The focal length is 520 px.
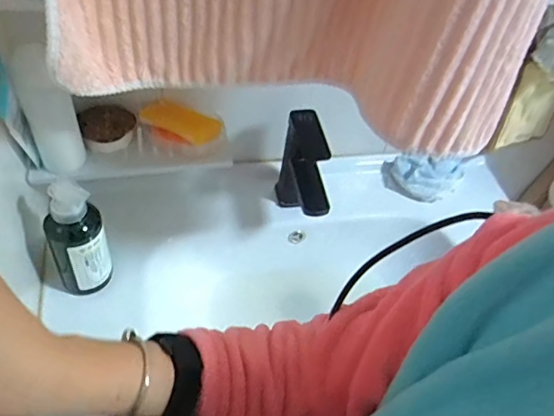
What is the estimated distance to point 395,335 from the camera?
0.986 ft

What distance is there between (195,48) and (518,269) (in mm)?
381

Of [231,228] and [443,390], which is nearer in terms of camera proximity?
[443,390]

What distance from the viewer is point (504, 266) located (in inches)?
9.74

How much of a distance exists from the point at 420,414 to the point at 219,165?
0.568 metres

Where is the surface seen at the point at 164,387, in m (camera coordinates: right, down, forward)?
(-0.067, 0.106, 0.304)

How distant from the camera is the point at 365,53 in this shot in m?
0.518

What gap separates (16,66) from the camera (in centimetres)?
60.3

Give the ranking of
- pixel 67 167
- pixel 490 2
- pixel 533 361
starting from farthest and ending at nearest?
pixel 67 167
pixel 490 2
pixel 533 361

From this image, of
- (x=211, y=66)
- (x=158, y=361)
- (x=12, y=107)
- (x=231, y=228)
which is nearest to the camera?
(x=158, y=361)

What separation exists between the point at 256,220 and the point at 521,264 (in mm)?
660

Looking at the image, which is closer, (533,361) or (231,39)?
(533,361)

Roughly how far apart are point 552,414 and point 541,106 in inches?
33.44

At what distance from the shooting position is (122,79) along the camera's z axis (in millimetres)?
517

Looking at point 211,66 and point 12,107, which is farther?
point 12,107

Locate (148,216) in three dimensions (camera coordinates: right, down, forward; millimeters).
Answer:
(-220, 14, 875)

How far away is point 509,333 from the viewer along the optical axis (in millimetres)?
229

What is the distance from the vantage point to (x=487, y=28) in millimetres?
418

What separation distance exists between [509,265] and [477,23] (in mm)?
245

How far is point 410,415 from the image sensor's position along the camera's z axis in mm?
249

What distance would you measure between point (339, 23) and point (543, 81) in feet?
1.928

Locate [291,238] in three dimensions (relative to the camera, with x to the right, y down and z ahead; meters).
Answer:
(0.025, 0.053, 0.900)

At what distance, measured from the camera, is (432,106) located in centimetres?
46.0
